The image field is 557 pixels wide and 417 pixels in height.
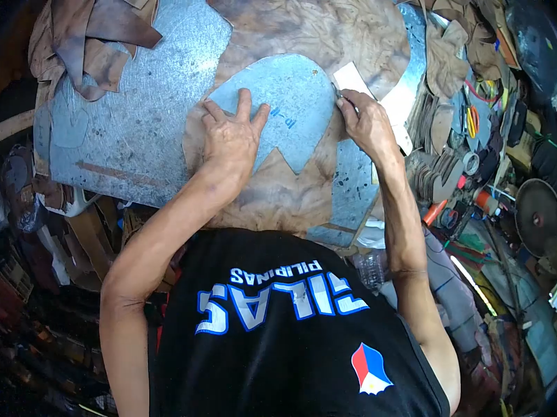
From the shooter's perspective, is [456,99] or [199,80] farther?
[456,99]

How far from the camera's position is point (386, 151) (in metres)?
0.28

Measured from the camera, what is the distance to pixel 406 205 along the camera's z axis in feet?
0.96

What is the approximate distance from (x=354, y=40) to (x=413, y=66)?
0.16m

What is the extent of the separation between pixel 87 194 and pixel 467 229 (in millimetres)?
1765

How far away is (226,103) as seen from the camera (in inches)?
12.44

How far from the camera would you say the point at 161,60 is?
25.3 centimetres

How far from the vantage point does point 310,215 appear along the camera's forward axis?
1.429 feet

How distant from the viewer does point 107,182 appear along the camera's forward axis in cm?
32.9

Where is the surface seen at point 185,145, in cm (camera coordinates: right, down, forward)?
(-16.0, -10.9, 33.4)

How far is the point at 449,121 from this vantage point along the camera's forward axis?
0.37 metres

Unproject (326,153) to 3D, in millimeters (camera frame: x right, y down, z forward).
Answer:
(90, -105, 389)

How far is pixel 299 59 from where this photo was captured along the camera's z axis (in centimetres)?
29.6

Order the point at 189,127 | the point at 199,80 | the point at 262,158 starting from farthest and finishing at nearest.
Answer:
the point at 262,158, the point at 189,127, the point at 199,80

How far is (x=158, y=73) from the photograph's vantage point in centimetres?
26.4

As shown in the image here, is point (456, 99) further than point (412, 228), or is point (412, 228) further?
point (456, 99)

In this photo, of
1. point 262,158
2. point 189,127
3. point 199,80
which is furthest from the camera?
point 262,158

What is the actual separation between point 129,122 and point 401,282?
1.847ft

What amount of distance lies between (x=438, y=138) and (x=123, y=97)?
0.68 meters

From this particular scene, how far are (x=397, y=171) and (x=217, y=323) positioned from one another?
31.0 cm

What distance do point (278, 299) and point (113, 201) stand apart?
1578mm

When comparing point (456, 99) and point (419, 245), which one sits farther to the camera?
point (456, 99)

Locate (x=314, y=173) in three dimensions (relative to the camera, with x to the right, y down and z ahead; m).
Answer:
(0.070, -0.068, 0.408)
